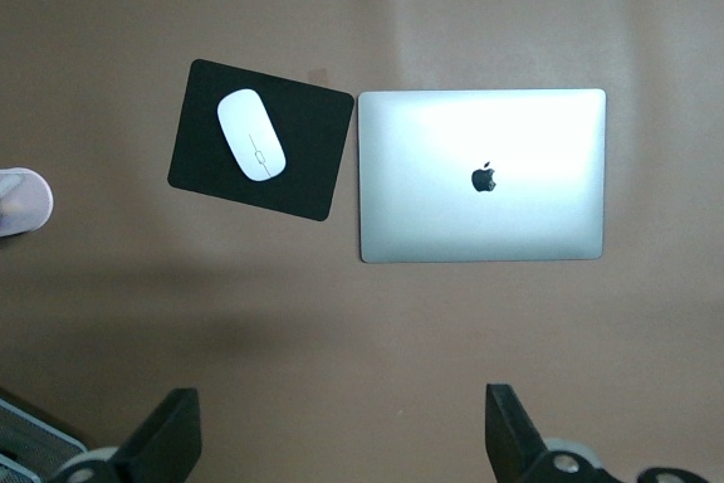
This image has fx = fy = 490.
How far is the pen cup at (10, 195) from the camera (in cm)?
59.6
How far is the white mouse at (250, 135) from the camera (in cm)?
58.6
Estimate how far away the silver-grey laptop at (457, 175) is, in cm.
60.6
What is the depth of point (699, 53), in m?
0.591
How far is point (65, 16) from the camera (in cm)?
59.5
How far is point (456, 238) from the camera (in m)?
0.608
